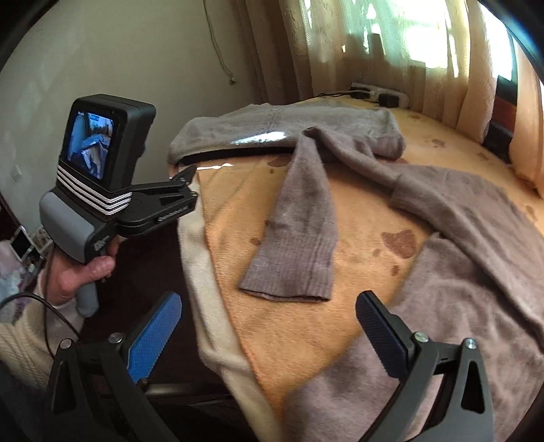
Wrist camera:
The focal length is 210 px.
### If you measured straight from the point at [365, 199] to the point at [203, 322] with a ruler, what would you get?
21.9 cm

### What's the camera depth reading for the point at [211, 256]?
21.4 cm

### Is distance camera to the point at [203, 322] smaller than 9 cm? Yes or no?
no

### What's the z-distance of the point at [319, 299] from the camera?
15.2 cm

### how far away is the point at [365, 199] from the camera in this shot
22.7 cm

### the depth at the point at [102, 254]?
15.0 cm

